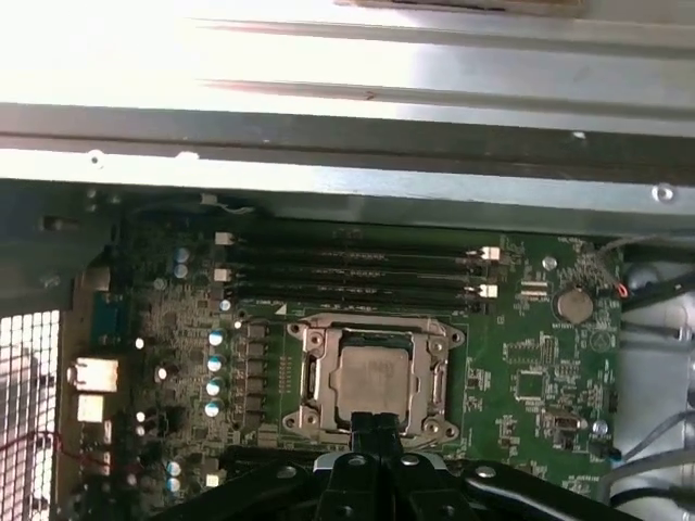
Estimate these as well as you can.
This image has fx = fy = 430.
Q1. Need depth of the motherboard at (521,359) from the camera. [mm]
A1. 251 millimetres.

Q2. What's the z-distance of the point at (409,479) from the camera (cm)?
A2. 10.5 centimetres.

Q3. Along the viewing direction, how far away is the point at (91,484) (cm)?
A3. 24.4 centimetres.

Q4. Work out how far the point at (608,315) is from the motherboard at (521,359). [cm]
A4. 5.7 centimetres.

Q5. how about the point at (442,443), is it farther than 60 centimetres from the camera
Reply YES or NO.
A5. NO.

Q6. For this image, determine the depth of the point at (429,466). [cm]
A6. 11.1 centimetres.

